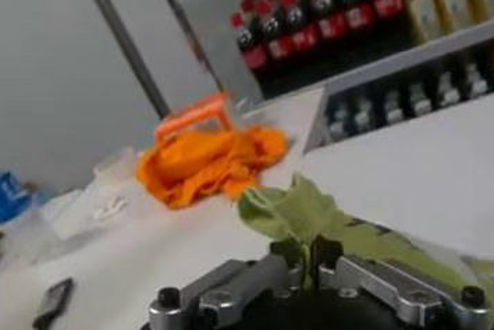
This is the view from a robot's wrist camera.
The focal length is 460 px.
Input: Please, the length of the cloth located at column 201, row 163? In centimetres, please.
Output: Approx. 24.0 centimetres
